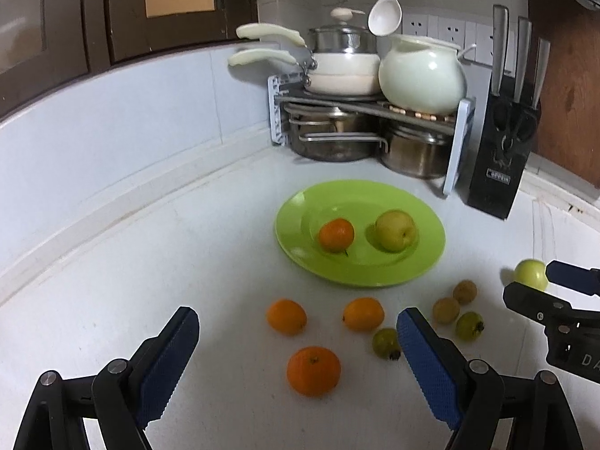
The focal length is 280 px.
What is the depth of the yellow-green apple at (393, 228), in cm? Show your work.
True size ≈ 4.8 cm
Opposite edges: (382, 213), (406, 246)
Apparent size = √((406 − 382)² + (246 − 213)²) = 41 px
Distance = focal length × true size / apparent size = 280 × 4.8 / 41 = 32.8 cm
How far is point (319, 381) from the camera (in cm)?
18.2
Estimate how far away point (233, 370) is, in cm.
21.8
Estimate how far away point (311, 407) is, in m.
0.19
